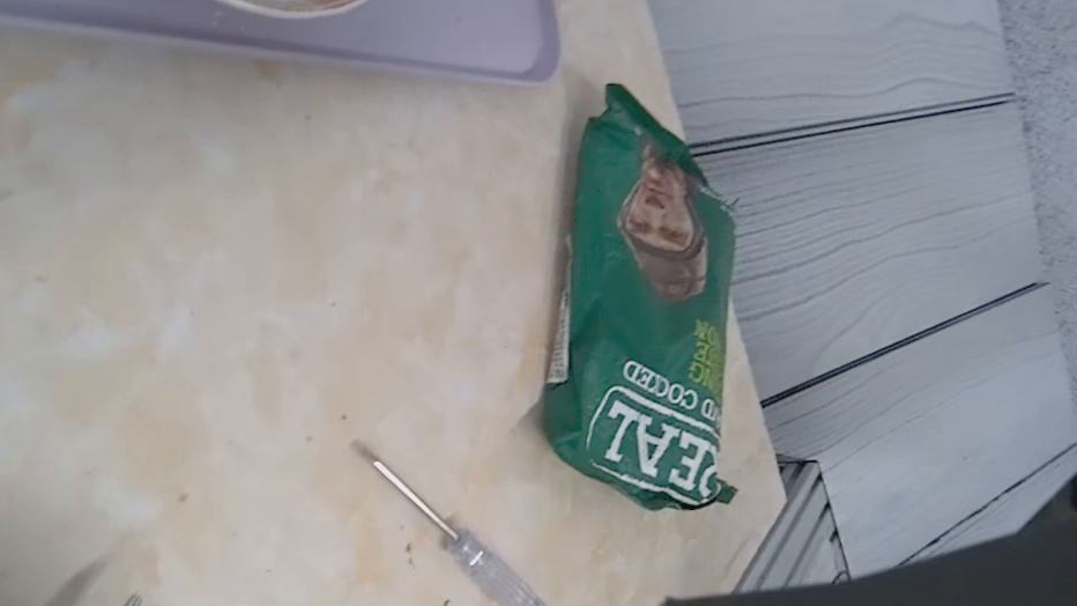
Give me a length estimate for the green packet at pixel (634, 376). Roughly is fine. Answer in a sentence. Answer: I'd say 24 cm.
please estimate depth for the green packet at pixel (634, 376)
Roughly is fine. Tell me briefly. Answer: Looks like 46 cm.
